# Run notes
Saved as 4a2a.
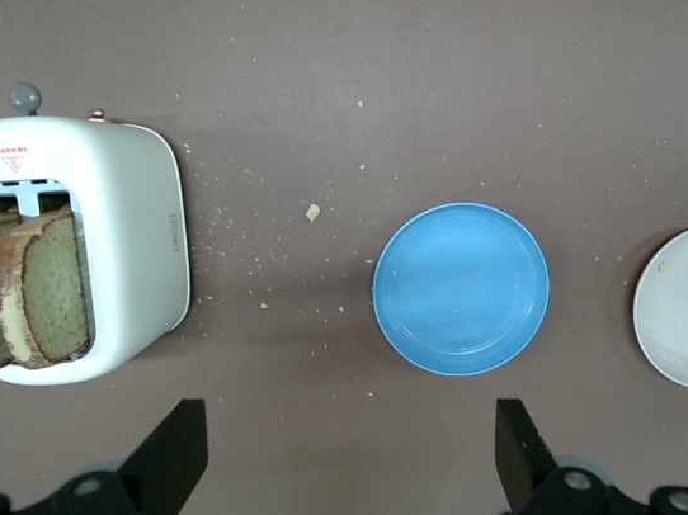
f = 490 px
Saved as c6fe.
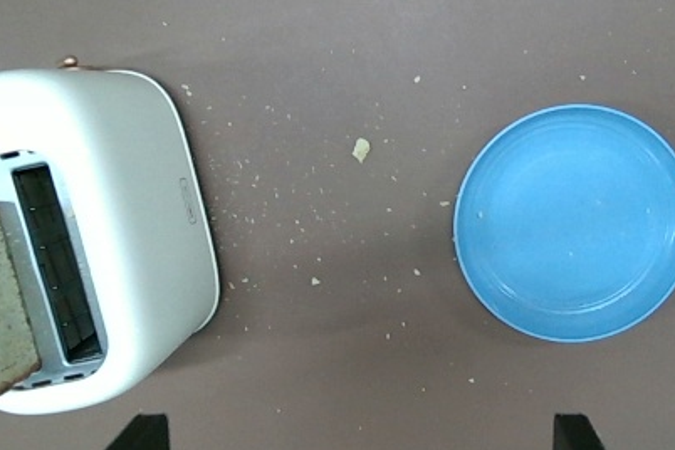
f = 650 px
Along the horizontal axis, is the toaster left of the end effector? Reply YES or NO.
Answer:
YES.
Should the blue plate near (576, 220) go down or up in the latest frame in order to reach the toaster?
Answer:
up
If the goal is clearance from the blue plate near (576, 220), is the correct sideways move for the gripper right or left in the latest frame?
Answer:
left
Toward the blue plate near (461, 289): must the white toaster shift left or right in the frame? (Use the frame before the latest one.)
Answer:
right
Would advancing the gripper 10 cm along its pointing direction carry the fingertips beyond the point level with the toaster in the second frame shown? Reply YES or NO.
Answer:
NO.
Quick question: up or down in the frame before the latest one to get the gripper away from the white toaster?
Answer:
down
